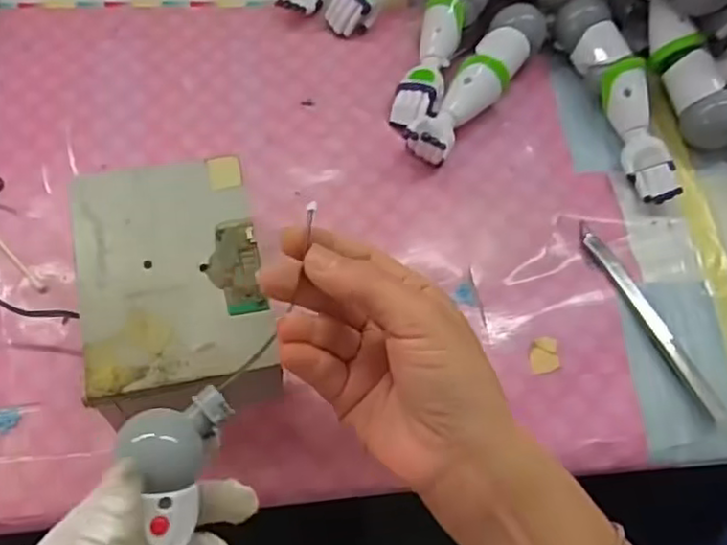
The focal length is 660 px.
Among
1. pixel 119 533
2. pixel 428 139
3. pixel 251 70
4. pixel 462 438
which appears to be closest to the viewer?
pixel 119 533

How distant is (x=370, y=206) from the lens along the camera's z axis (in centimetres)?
41.9

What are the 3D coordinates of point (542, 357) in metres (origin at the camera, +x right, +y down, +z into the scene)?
(0.099, 0.050, 0.385)

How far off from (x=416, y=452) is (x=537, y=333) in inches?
5.74

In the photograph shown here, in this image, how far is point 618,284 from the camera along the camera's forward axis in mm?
409

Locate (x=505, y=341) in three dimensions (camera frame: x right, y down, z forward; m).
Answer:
(0.078, 0.041, 0.387)

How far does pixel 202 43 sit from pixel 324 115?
0.102m

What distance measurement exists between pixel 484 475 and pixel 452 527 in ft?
0.116

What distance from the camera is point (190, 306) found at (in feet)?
1.044

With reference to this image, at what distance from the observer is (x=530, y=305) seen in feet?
1.310

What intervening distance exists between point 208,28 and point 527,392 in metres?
0.323

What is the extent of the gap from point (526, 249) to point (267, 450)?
0.200 m

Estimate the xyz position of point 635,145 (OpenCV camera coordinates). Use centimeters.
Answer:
(16.9, -7.8, 45.1)

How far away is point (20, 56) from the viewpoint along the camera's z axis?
1.433ft

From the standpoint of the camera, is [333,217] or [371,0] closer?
[333,217]

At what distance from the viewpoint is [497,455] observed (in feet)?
0.870

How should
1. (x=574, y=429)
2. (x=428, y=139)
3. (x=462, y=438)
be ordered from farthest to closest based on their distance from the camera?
(x=428, y=139)
(x=574, y=429)
(x=462, y=438)

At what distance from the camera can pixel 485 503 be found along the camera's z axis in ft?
0.880

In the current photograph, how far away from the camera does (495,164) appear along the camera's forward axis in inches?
17.76

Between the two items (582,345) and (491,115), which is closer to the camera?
(582,345)

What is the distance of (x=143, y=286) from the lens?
0.319 m

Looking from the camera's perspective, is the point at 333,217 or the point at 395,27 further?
the point at 395,27
